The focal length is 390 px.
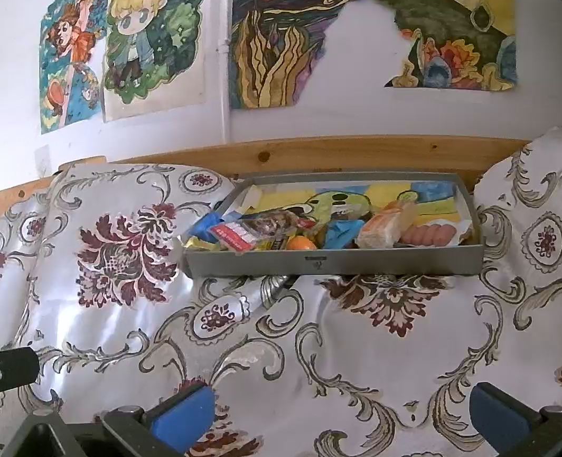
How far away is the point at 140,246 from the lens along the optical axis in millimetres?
501

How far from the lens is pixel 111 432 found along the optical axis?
0.236ft

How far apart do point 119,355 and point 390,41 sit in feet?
2.094

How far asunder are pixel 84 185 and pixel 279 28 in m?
0.435

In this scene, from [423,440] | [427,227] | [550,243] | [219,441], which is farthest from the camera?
[427,227]

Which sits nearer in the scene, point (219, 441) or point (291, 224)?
point (219, 441)

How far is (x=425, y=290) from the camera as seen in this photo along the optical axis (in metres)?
0.369

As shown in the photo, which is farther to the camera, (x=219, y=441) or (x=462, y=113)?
(x=462, y=113)

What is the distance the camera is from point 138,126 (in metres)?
0.801

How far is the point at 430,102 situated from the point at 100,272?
584 mm

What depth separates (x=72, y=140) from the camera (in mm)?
862

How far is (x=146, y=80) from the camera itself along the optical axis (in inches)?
30.35

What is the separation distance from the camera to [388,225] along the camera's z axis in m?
0.417

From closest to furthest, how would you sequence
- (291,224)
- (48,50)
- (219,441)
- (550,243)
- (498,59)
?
(219,441) < (550,243) < (291,224) < (498,59) < (48,50)

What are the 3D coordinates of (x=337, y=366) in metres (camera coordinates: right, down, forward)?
(0.051, 0.126, 0.344)

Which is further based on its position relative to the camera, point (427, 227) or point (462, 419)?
point (427, 227)

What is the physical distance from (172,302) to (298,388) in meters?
0.210

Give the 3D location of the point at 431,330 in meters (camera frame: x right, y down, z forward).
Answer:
(0.138, 0.093, 0.337)

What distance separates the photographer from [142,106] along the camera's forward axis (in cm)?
78.7

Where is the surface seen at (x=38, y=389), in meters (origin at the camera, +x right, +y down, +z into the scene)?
(-0.233, 0.135, 0.295)

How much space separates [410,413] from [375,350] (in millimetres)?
75

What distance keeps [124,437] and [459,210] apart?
1.782 feet

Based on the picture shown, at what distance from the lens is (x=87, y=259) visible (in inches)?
18.30
